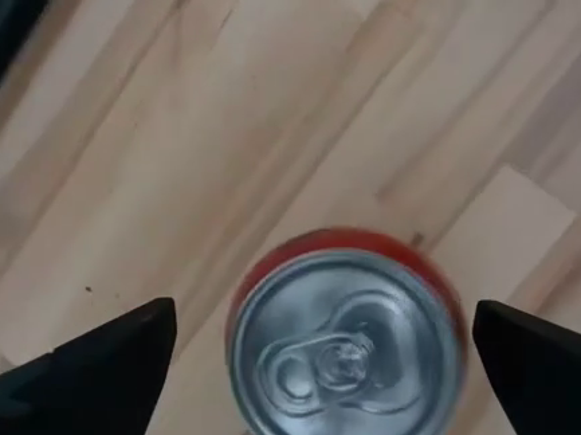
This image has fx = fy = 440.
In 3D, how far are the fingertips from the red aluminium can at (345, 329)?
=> 11 millimeters
